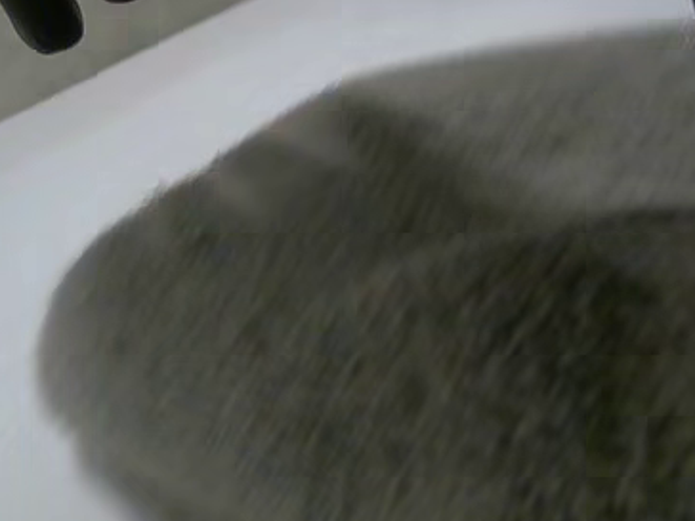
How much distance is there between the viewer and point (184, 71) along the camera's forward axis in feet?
1.765

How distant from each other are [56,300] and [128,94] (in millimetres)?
281

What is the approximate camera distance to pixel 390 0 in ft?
1.628

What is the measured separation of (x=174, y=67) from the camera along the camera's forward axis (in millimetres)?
561

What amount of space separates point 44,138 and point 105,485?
0.382m

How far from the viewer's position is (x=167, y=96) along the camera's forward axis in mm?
492

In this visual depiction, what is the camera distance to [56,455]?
0.718 feet

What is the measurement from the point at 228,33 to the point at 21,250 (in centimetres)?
30.7

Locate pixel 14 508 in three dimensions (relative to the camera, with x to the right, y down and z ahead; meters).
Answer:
(-0.091, 0.067, 0.207)

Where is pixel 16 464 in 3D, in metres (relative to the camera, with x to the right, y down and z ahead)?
(-0.097, 0.060, 0.222)

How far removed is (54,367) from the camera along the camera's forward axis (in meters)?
0.254

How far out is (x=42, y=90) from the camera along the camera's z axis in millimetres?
636

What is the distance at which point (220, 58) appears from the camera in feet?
1.741

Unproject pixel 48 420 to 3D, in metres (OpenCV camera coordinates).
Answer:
(-0.092, 0.049, 0.233)

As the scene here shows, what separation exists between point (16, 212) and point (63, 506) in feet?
0.798

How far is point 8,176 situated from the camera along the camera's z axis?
1.533ft

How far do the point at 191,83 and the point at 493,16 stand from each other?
212 millimetres

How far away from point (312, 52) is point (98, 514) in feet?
1.078
